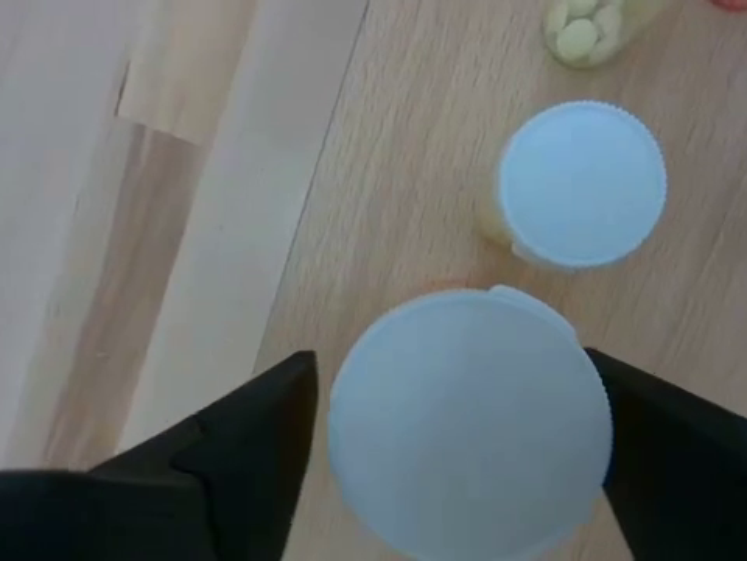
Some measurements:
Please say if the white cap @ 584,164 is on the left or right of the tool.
right
